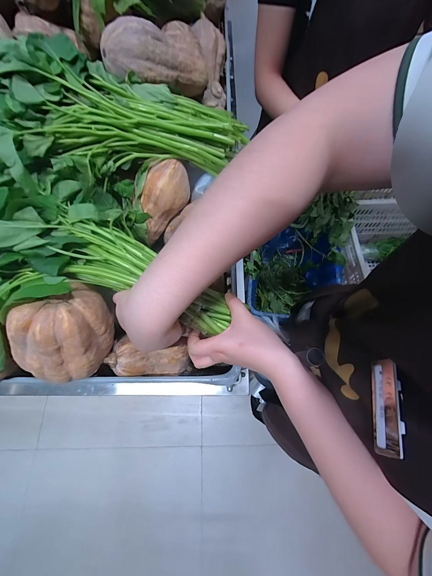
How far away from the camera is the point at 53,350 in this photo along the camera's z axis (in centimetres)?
27.5

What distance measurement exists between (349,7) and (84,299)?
2.471 ft

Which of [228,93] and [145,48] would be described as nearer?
[145,48]

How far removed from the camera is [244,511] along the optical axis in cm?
106.7

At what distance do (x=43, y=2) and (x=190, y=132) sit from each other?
14.38 inches

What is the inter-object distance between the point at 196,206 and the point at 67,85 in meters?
0.290

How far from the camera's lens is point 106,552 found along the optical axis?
3.650 ft

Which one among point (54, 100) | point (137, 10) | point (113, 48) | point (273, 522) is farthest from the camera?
point (273, 522)

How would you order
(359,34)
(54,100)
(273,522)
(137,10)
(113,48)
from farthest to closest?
(273,522), (359,34), (137,10), (113,48), (54,100)

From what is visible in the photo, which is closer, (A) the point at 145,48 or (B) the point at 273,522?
(A) the point at 145,48

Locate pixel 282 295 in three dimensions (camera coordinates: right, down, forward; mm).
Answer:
(311, 37, 1147)

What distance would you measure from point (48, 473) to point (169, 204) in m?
1.456

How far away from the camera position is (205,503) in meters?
1.059

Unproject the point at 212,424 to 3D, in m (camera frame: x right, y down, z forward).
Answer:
(-0.019, 0.682, 1.234)

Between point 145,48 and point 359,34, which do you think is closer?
point 145,48

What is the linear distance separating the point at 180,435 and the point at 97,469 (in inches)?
16.13

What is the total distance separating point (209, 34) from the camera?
591 mm

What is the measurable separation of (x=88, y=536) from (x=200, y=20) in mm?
1917

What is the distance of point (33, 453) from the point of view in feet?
3.832

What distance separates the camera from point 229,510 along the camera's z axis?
1060 millimetres

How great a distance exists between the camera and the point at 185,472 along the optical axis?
116.5cm

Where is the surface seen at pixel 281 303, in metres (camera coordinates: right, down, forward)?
(0.301, 0.071, 1.138)

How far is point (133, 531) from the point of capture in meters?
1.136
